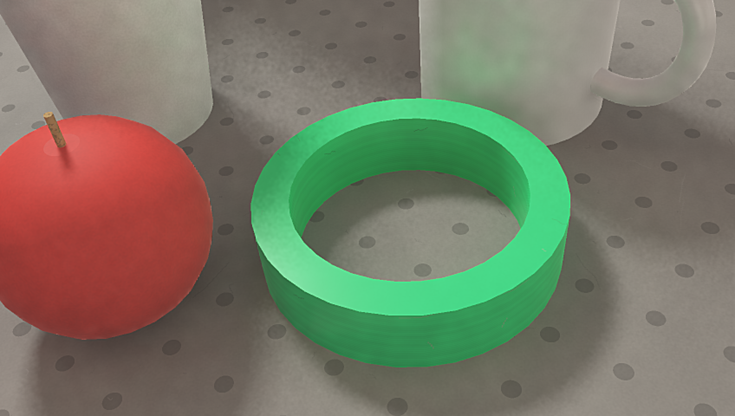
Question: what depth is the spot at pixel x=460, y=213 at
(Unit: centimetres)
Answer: About 26.2 centimetres

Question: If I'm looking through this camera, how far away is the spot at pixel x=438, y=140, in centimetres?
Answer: About 26.9 centimetres

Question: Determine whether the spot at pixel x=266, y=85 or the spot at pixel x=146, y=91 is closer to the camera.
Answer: The spot at pixel x=146, y=91

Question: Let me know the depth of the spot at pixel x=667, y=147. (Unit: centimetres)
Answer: About 27.9 centimetres

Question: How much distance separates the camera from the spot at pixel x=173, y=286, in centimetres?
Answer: About 21.1 centimetres

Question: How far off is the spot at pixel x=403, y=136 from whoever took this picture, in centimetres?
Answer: About 27.0 centimetres

